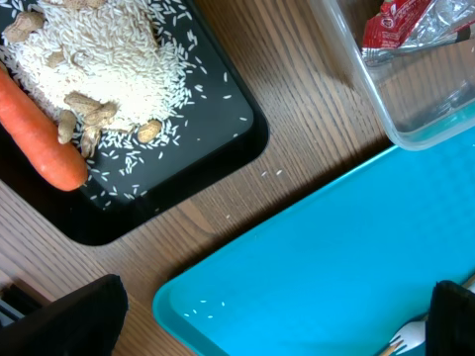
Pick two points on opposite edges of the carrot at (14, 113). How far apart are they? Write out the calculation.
Physical size ≈ 2.6 cm
Endpoints: (1, 124), (32, 100)
Size in the image = sqrt((32 - 1)^2 + (124 - 100)^2) = 39 px
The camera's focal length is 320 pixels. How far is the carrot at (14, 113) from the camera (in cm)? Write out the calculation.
Depth = focal length * physical size / size in the image = 320 * 2.6 / 39 = 21.3 cm
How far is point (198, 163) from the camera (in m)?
0.28
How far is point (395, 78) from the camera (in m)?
0.27
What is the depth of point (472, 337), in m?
0.08
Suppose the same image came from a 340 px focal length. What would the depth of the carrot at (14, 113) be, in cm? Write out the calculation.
Depth = focal length * physical size / size in the image = 340 * 2.6 / 39 = 22.7 cm
